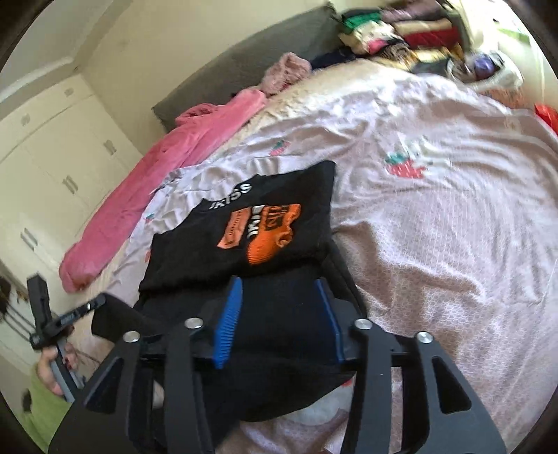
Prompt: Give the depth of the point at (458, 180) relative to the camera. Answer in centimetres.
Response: 17.1

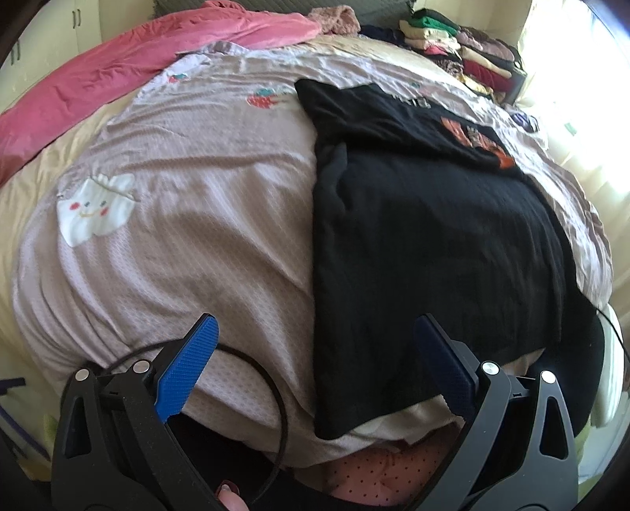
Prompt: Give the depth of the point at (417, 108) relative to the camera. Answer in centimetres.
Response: 33.6

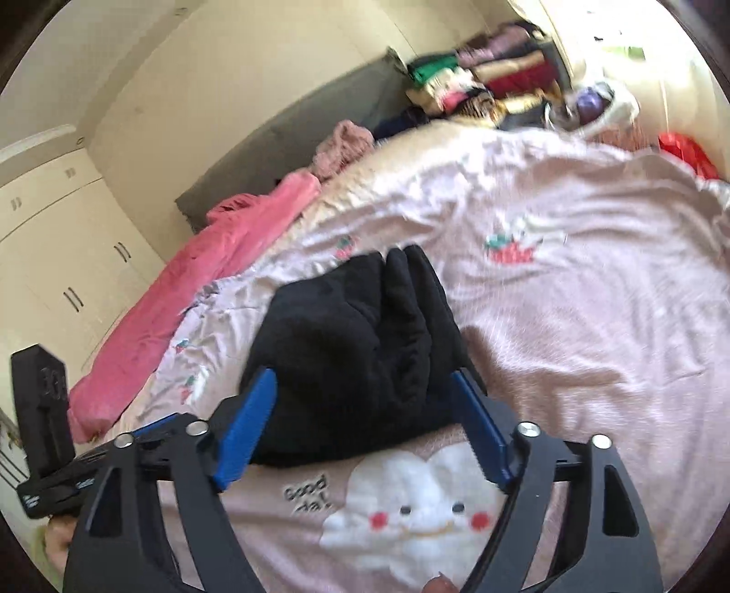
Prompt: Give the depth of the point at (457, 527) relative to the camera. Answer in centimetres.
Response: 11.6

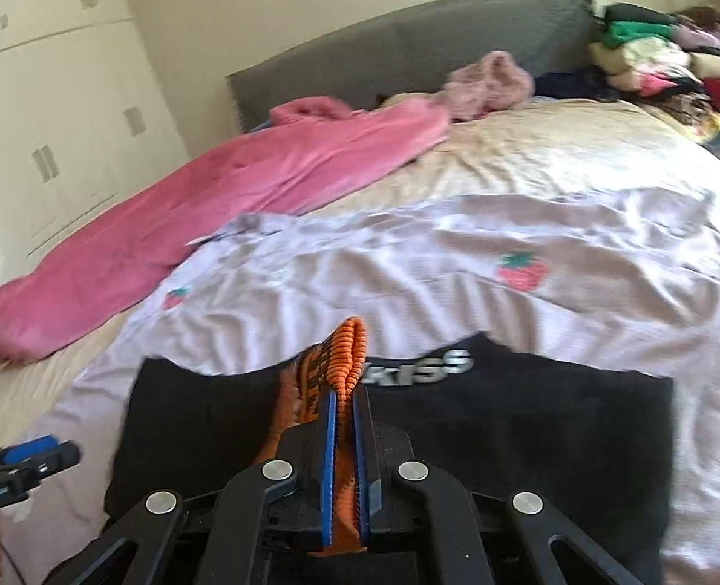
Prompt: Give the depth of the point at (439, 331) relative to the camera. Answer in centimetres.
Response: 32.7

